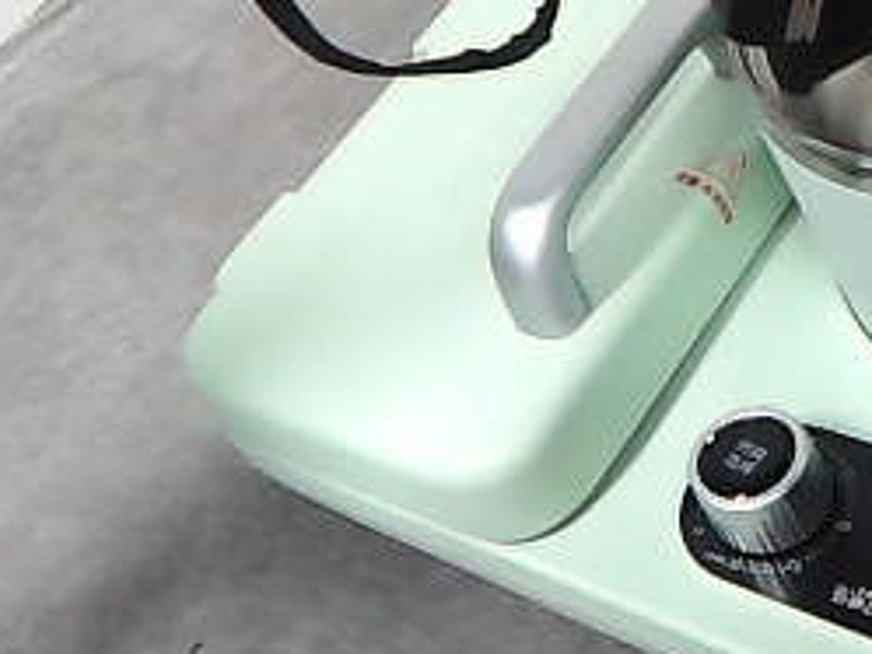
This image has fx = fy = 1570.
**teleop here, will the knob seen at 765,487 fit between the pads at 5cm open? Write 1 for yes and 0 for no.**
1

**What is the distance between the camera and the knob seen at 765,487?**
39.7cm.

